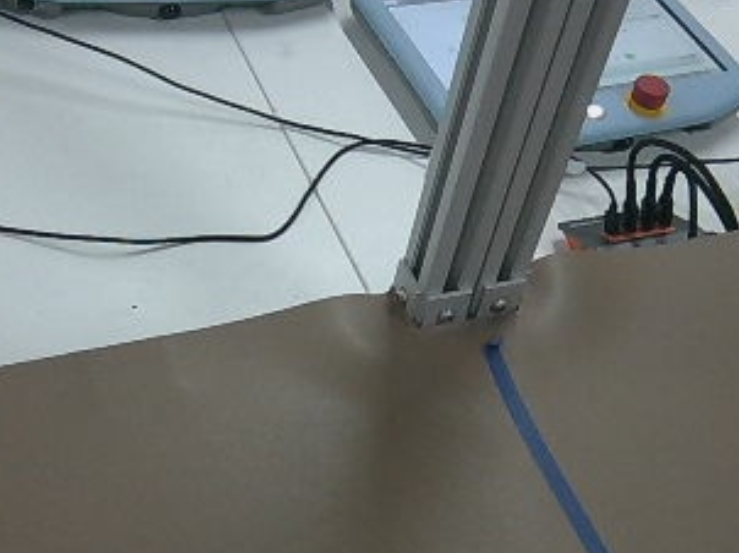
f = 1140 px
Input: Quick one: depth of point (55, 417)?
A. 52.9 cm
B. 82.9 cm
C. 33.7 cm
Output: A
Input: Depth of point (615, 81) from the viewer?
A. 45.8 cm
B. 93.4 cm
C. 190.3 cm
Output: B
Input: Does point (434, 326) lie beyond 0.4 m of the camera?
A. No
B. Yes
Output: B
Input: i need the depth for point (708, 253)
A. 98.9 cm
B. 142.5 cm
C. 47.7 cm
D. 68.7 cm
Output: D
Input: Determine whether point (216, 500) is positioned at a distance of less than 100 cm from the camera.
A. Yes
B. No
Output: A
